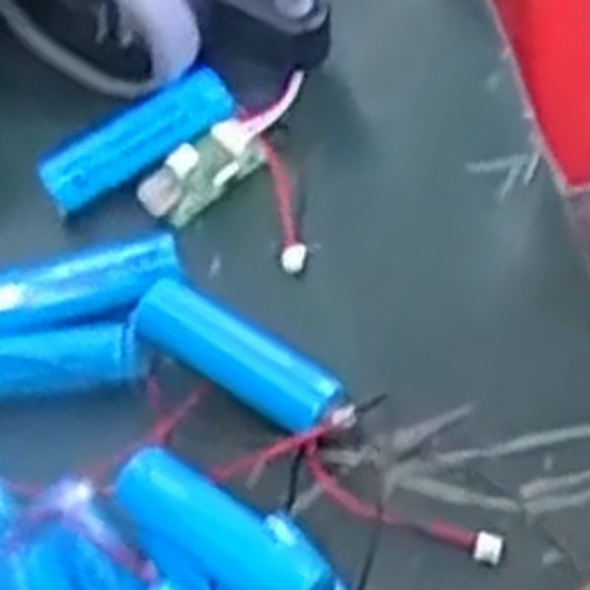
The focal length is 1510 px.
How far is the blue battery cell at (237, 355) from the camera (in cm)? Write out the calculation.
Endpoints: (144, 294), (329, 413)
Actual size ≈ 4.9 cm
Size in the image = √((329 − 144)² + (413 − 294)²) = 220 px
Depth = focal length × actual size ÷ size in the image = 1510 × 4.9 ÷ 220 = 33.6 cm
